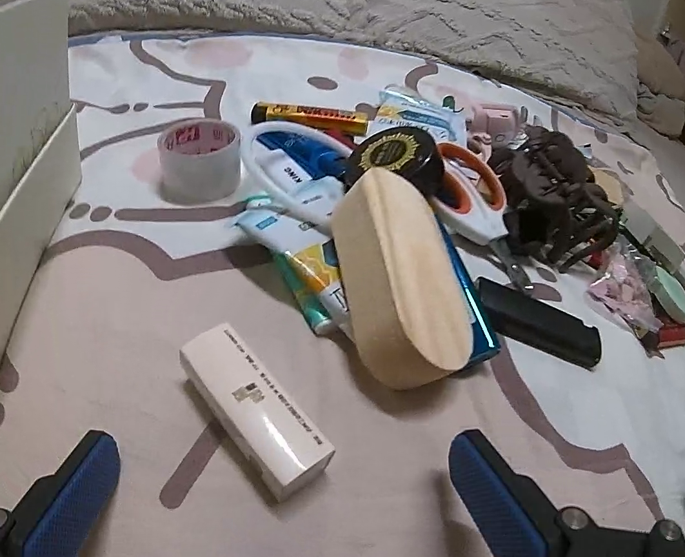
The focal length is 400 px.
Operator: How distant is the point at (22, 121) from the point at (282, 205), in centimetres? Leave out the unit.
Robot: 11.6
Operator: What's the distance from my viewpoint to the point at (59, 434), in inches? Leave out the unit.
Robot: 3.8
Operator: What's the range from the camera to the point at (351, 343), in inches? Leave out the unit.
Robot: 5.9
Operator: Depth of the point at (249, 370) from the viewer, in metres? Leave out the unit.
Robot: 0.112
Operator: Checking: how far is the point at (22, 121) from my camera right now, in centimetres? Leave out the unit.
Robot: 10.8
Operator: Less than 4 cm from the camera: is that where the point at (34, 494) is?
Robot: No
